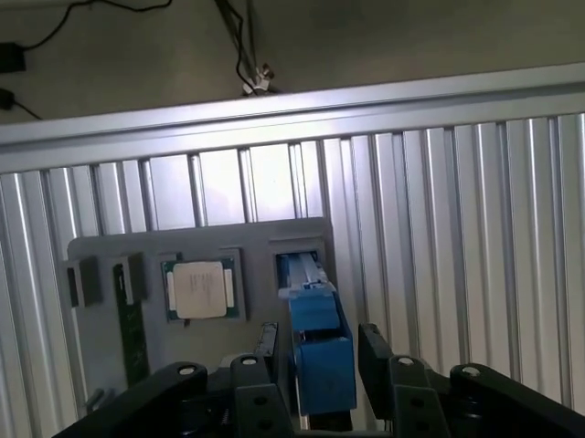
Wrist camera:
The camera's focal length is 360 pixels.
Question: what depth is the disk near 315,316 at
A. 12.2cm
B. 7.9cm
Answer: A.

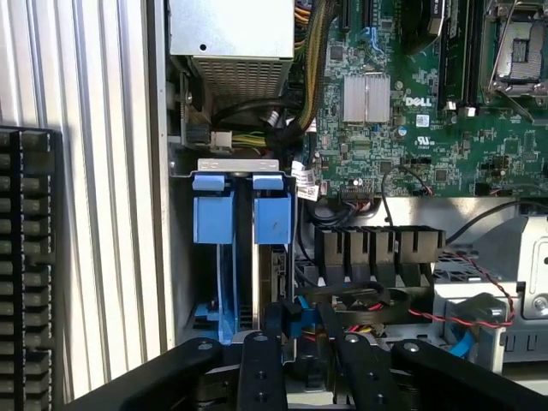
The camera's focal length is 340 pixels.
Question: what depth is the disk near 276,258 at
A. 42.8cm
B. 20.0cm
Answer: B.

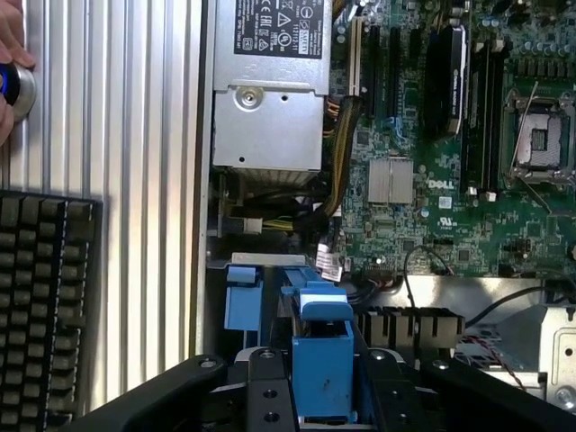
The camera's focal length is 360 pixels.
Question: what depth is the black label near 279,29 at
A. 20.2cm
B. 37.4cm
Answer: A.

